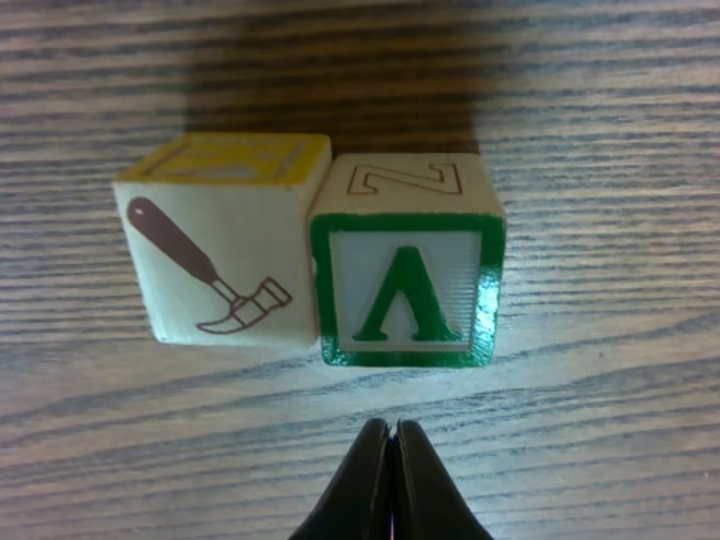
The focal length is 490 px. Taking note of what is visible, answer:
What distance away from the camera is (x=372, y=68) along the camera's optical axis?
0.297ft

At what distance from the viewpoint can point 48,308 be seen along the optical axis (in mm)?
125

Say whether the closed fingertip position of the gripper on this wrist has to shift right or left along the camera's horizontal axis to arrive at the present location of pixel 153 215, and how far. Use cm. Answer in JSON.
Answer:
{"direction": "left", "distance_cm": 3.7}

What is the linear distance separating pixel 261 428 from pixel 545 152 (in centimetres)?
10.5

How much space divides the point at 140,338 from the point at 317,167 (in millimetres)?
75

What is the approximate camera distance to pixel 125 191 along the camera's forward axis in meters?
0.075

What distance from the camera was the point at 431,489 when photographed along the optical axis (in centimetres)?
6.5

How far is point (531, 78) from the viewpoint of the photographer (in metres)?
0.089

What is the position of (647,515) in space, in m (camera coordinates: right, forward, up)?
(0.091, 0.148, -0.078)

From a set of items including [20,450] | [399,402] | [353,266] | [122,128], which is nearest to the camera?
[353,266]

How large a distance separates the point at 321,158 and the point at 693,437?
0.422 ft

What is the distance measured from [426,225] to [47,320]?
0.106 metres

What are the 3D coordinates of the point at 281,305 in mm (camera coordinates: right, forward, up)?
(-13, 82, -6)

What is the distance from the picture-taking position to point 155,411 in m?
0.141

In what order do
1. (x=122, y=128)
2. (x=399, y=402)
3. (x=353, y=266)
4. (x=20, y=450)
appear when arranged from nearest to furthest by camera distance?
(x=353, y=266), (x=122, y=128), (x=399, y=402), (x=20, y=450)

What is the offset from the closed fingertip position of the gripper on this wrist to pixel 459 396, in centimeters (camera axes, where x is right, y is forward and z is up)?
(2.1, 3.5, 0.0)

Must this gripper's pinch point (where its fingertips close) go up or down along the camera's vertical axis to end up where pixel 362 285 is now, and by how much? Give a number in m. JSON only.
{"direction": "up", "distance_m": 0.032}

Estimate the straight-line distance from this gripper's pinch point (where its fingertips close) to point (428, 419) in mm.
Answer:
42

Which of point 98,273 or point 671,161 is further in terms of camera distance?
point 98,273

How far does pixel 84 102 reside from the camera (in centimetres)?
9.9

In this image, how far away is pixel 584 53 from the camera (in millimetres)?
86

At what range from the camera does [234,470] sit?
0.151m

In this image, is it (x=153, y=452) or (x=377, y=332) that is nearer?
(x=377, y=332)

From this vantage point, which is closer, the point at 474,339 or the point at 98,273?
the point at 474,339

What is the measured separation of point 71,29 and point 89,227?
0.041m

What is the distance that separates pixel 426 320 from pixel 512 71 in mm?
49

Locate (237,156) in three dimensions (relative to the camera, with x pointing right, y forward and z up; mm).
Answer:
(-21, 85, 20)
